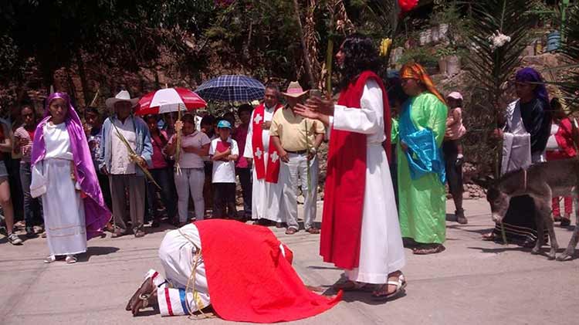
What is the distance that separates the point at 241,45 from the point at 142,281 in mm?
11180

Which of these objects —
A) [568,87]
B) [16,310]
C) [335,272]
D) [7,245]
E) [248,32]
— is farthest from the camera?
[248,32]

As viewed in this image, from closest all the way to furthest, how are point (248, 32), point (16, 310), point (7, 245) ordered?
1. point (16, 310)
2. point (7, 245)
3. point (248, 32)

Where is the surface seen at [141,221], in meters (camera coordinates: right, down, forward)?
(-2.01, 0.81, 7.66)

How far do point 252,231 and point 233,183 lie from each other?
4253 millimetres

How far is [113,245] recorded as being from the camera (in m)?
7.20

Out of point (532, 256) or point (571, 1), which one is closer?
point (571, 1)

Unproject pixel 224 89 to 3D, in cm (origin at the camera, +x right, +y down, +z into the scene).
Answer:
(-117, -132, 1011)

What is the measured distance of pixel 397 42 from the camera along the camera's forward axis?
43.6ft

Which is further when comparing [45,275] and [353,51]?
[45,275]

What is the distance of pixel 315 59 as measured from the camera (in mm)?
12859

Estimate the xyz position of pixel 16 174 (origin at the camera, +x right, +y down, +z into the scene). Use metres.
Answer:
(-4.02, 0.17, 8.28)

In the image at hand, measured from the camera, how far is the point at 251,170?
8891 mm

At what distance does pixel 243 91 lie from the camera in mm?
10094

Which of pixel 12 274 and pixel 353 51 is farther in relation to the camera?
pixel 12 274

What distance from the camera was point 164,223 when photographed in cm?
867

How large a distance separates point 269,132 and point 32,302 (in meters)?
4.00

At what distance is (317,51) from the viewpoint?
548 inches

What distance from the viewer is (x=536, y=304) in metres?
4.30

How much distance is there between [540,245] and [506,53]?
221 cm

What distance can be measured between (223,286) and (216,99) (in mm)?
6495

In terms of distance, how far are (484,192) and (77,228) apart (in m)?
7.07

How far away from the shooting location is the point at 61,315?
438cm
